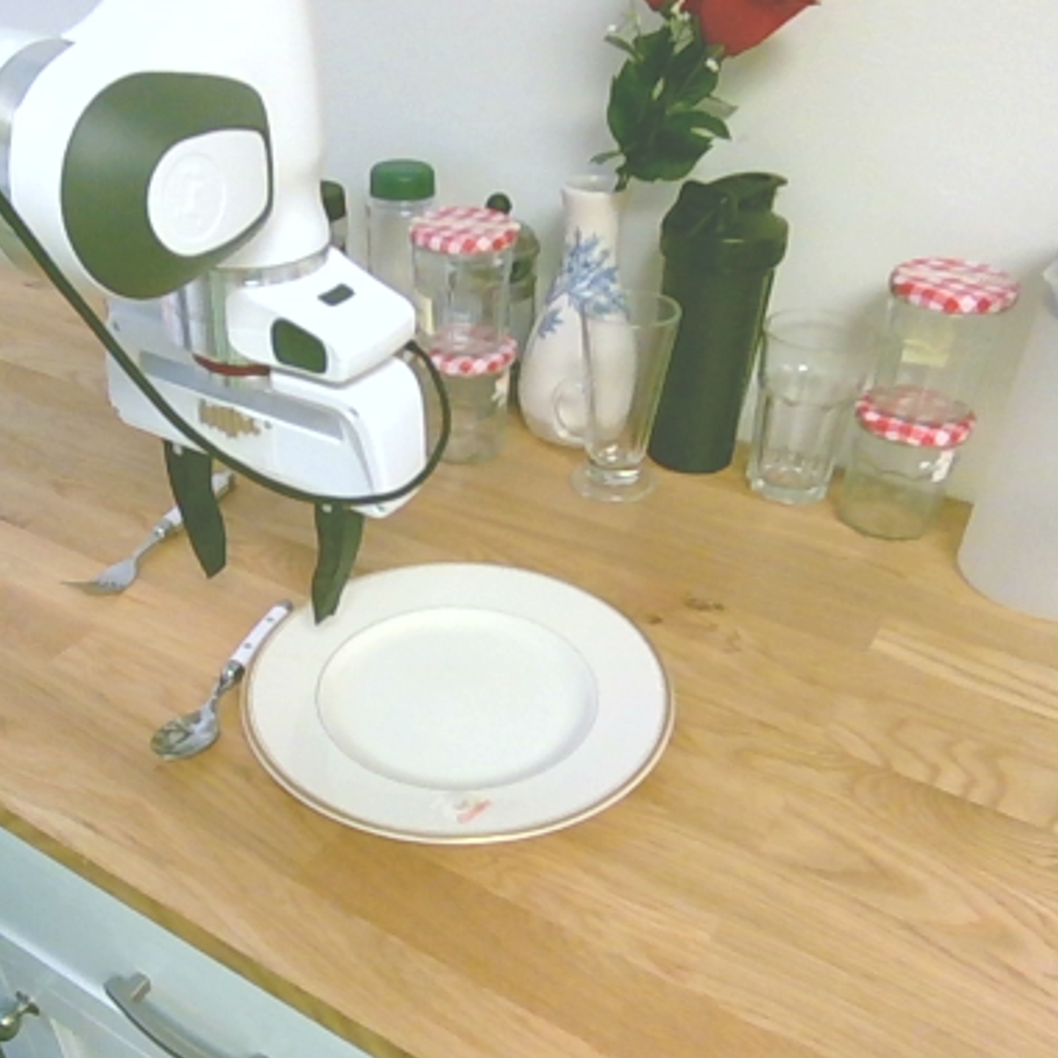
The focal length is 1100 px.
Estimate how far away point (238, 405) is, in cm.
58.7
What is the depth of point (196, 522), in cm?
67.2
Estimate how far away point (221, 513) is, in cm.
67.9
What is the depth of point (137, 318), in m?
0.593
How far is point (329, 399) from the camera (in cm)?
54.5
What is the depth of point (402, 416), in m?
0.551
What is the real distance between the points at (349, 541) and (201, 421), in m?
0.104
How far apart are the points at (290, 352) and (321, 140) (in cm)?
9.5
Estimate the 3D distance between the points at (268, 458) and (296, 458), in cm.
2.0
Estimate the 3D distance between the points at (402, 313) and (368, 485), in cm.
8.6
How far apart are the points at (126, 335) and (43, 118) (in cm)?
20.2
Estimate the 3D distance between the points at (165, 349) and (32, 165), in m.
0.186
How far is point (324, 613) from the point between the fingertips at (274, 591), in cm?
4.9
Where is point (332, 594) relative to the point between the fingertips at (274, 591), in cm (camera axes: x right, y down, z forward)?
4.0, 0.4, -3.9
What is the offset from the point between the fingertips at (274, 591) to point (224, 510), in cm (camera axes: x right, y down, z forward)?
-3.0, -4.9, -0.6
